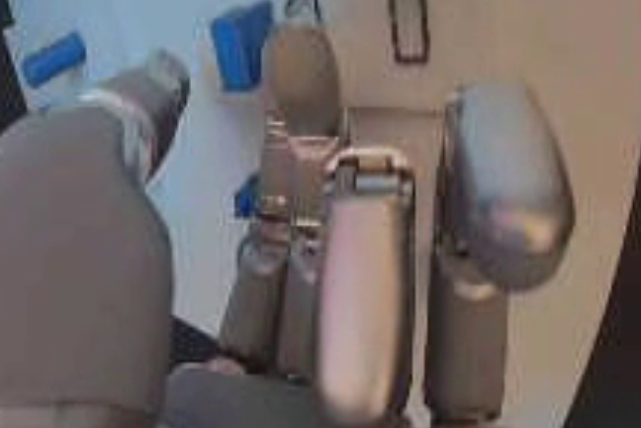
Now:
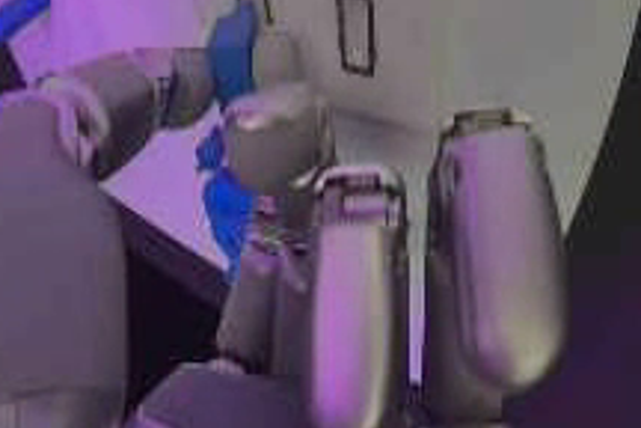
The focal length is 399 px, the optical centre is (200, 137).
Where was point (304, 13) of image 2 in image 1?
[353, 11]
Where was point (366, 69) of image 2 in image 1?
[420, 57]
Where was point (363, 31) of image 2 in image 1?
[415, 16]
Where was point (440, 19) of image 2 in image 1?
out of view
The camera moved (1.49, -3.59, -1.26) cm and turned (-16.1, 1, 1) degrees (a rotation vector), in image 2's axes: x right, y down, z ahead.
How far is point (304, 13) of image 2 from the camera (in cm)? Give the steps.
Match in image 1: (353, 11)
Lens distortion: too large to triangulate
Estimated depth ~ 12.4 cm
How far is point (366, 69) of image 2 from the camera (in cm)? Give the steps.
Match in image 1: (420, 57)
Lens distortion: too large to triangulate
Estimated depth ~ 11.9 cm
